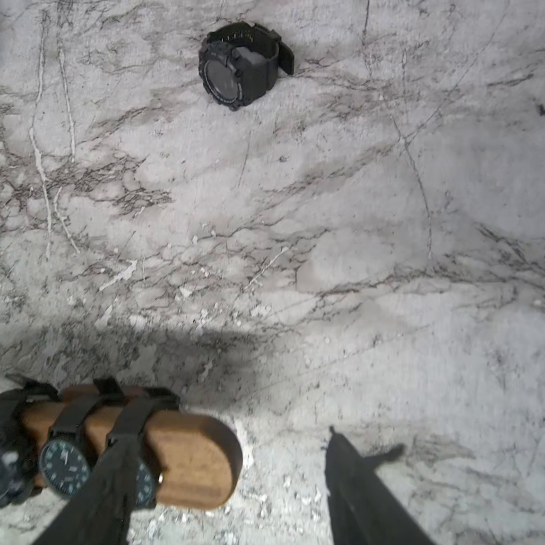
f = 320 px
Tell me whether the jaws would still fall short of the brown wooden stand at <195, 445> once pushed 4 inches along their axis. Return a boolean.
False
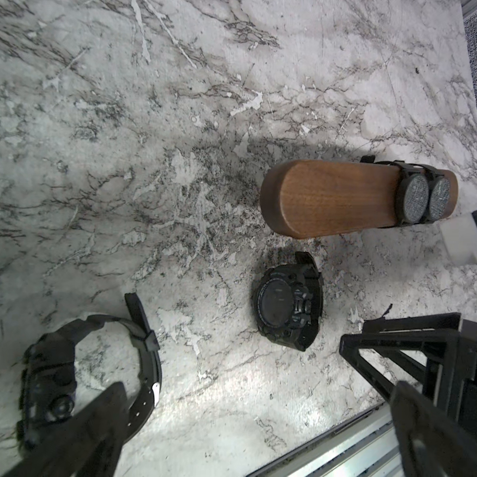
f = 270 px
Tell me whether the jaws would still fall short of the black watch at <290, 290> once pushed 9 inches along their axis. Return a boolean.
False
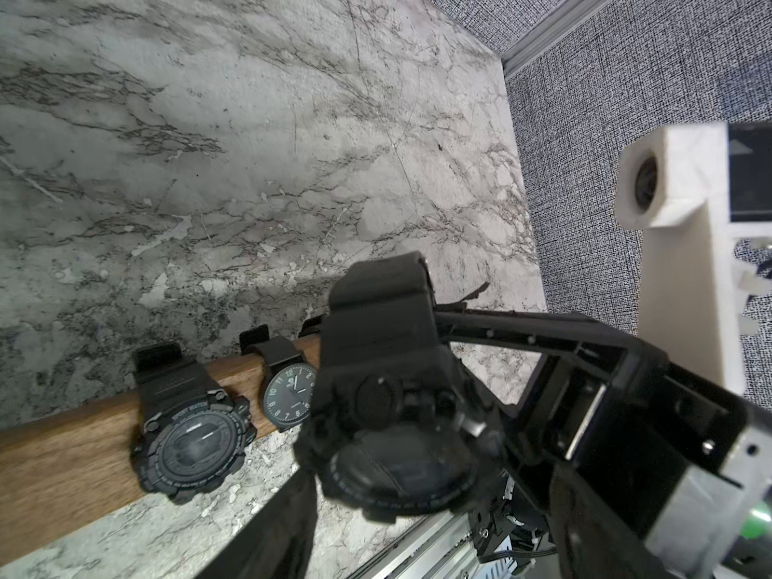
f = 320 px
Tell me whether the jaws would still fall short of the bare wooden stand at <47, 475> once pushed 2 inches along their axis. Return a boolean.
False
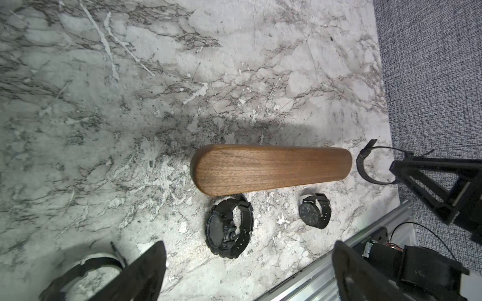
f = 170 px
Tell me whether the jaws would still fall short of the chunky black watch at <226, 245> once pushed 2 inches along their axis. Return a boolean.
True
